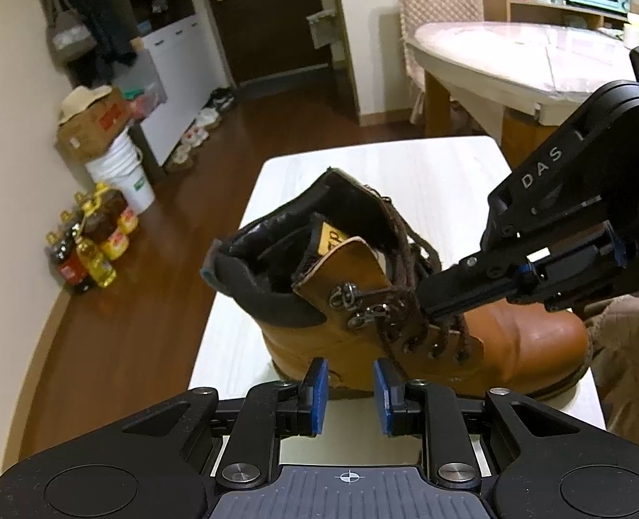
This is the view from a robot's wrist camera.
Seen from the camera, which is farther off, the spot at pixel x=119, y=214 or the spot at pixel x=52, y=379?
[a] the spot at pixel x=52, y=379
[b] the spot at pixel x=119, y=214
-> [b]
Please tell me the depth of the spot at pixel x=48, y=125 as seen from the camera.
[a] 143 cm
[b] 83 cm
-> [a]
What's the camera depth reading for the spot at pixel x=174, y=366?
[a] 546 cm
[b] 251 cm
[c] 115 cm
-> [c]
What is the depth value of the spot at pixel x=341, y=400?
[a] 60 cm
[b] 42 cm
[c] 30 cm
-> [c]
